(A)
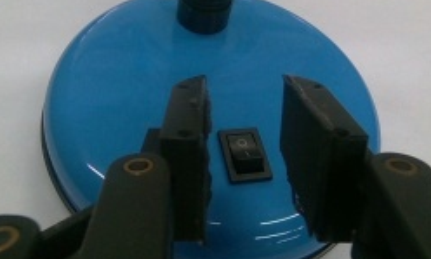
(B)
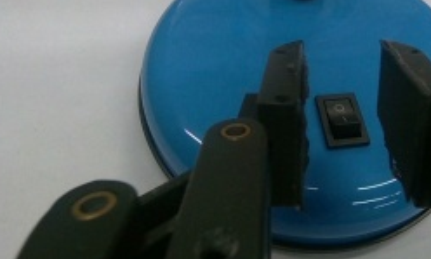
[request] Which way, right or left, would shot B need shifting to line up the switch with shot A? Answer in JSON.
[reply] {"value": "left"}
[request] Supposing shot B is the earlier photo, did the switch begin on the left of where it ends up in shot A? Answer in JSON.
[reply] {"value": "no"}
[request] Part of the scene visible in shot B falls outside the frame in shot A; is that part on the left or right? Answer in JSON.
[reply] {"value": "left"}
